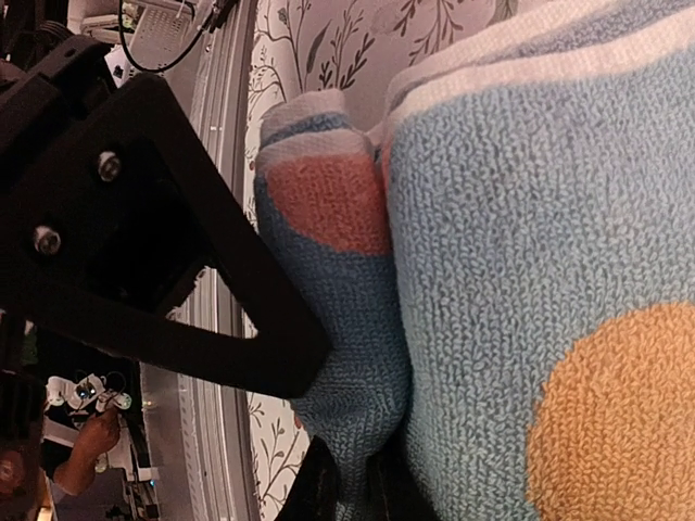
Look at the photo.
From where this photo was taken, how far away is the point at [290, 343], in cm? 7 centimeters
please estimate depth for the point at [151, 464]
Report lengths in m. 0.54 meters
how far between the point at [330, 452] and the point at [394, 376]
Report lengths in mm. 24 millimeters
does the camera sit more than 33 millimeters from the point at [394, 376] Yes
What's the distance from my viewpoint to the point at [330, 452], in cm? 8 centimeters
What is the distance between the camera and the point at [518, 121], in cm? 6 centimeters
